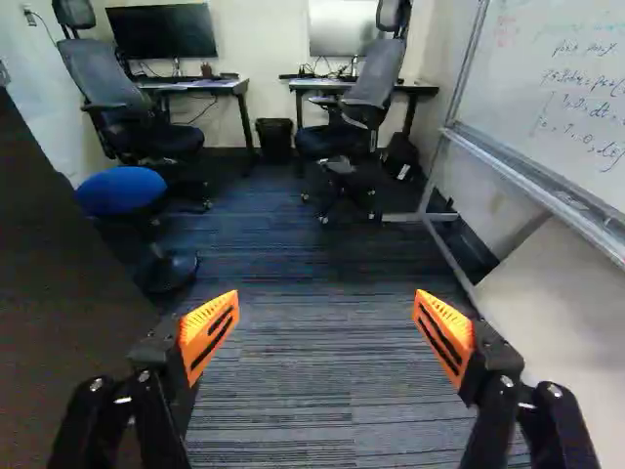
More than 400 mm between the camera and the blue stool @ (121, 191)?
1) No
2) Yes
2
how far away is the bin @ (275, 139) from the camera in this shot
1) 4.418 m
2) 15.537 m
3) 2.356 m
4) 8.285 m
3
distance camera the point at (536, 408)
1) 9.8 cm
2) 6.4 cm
1
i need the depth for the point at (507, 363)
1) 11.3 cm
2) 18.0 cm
1
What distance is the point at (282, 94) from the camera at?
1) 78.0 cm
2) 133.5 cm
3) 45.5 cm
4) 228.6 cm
4
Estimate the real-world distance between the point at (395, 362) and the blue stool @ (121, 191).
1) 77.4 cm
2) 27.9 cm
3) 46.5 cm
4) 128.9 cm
4
